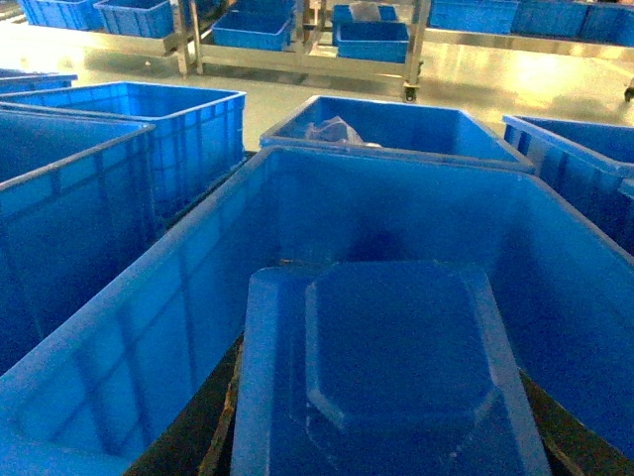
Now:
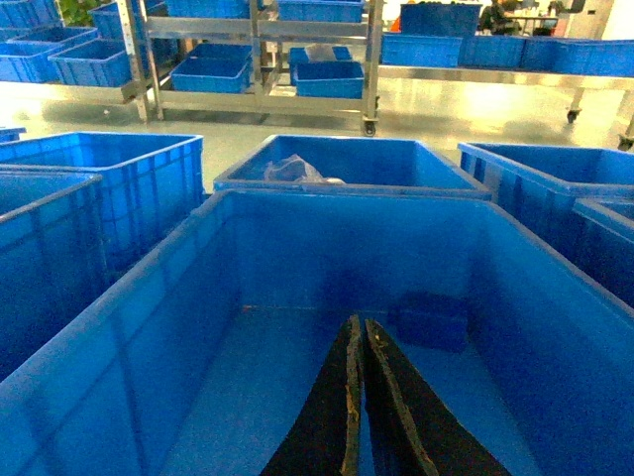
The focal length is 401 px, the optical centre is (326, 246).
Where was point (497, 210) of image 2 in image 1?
[540, 184]
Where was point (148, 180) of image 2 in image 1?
[194, 133]
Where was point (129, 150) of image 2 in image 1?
[174, 102]
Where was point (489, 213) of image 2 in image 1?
[532, 187]
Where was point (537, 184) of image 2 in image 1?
[584, 162]
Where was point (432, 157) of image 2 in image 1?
[475, 127]
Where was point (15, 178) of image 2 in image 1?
[76, 123]
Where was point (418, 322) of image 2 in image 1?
hidden
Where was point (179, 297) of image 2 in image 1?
[230, 243]
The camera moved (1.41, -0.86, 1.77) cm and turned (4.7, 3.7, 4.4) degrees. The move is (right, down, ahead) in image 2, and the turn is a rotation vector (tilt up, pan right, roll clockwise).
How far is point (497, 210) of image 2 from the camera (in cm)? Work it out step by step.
In image 1: (540, 184)
Lens distortion: small
Corrected for the turn = (540, 184) rotated by (-4.7, -3.7, -4.4) degrees = (502, 204)
Disparity in y = 204 - 210 = -6 px, too small to triangulate
Depth by eye ~ 43.1 cm
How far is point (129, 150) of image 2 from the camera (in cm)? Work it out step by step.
In image 1: (174, 102)
Lens distortion: small
Corrected for the turn = (174, 102) rotated by (-4.7, -3.7, -4.4) degrees = (138, 148)
Disparity in x = 138 - 129 = 9 px, too small to triangulate
Depth by eye ~ 93.5 cm
